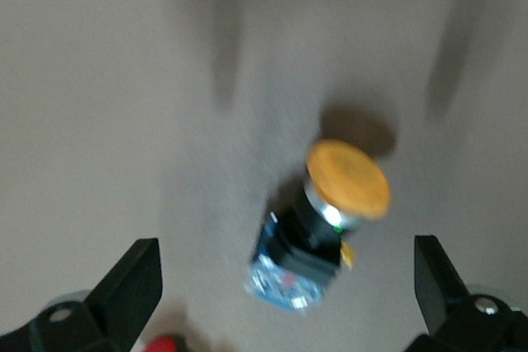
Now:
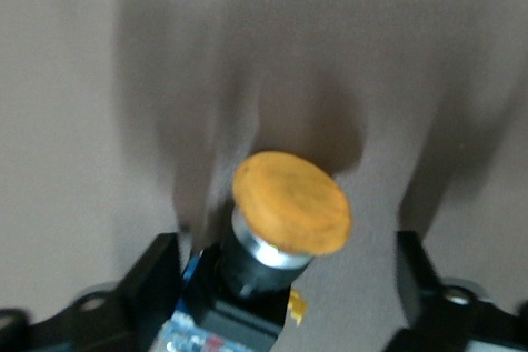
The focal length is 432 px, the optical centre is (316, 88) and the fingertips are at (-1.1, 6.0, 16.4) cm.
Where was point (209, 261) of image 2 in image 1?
[282, 220]
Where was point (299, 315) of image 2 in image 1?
[350, 263]
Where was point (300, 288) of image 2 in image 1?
[351, 244]
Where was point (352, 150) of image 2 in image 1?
[387, 139]
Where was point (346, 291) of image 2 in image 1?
[385, 247]
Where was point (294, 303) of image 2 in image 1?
[347, 254]
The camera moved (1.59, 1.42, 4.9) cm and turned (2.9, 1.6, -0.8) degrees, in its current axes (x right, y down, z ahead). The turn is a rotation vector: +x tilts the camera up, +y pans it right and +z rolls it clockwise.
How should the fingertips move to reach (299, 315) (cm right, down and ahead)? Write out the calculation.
In image 1: (350, 263)
Lens distortion: small
Without the rotation = (350, 263) rotated by (-2.9, -1.6, 0.8) degrees = (336, 289)
Shift in x = 336 - 299 = 37 px
Pixels from centre = 336 - 316 = 20 px
Depth = (focal length · move right - pixels from centre · move ahead) / shift = (432 · 1.59 - 20 · 4.9) / 37 = (686.88 - 98) / 37 = 588.88 / 37 = 15.9 cm
Right of the camera = (x - centre x) · depth / focal length = (299 - 316) · 15.9 / 432 = -0.6 cm
Down from the camera = (y - centre y) · depth / focal length = (315 - 88) · 15.9 / 432 = 8.4 cm
From the fingertips = (right, down, depth) - fingertips = (-0.6, 8.4, 15.9) - (-1.1, 6.0, 16.4) = (0.5, 2.4, -0.5) cm
Is that point where the fingertips would close? no
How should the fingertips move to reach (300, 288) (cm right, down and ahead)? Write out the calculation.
In image 1: (351, 244)
Lens distortion: small
Without the rotation = (351, 244) rotated by (-2.9, -1.6, 0.8) degrees = (337, 269)
Shift in x = 337 - 300 = 37 px
Pixels from centre = 337 - 316 = 21 px
Depth = (focal length · move right - pixels from centre · move ahead) / shift = (432 · 1.59 - 21 · 4.9) / 37 = (686.88 - 102.9) / 37 = 583.98 / 37 = 15.8 cm
Right of the camera = (x - centre x) · depth / focal length = (300 - 316) · 15.8 / 432 = -0.6 cm
Down from the camera = (y - centre y) · depth / focal length = (288 - 88) · 15.8 / 432 = 7.3 cm
From the fingertips = (right, down, depth) - fingertips = (-0.6, 7.3, 15.8) - (-1.1, 6.0, 16.4) = (0.5, 1.3, -0.6) cm
Is that point where the fingertips would close? maybe
